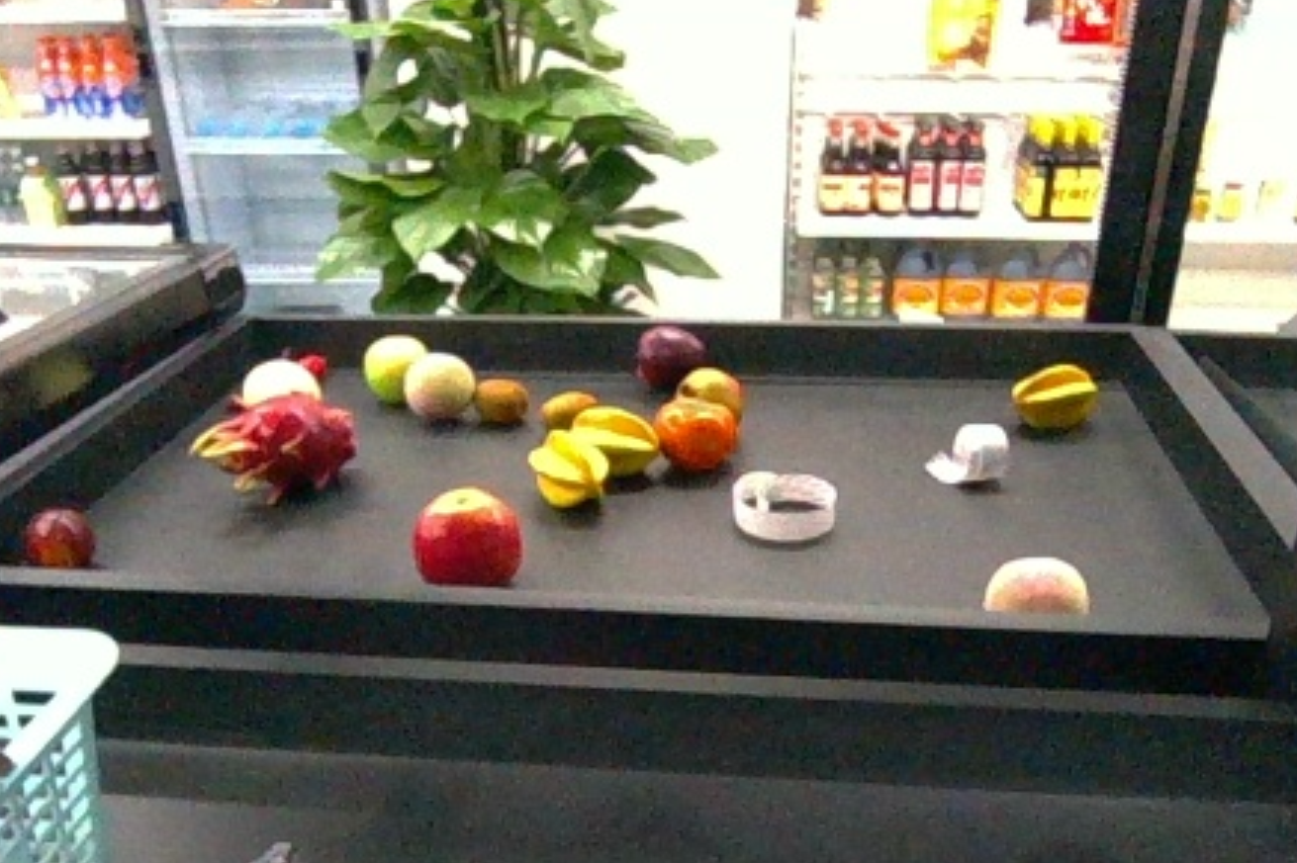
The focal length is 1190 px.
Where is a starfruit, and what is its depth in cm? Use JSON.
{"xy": [1058, 398], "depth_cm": 131.6}
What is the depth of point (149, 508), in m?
1.161
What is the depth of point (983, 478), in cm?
121.1
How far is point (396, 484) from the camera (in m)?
1.204
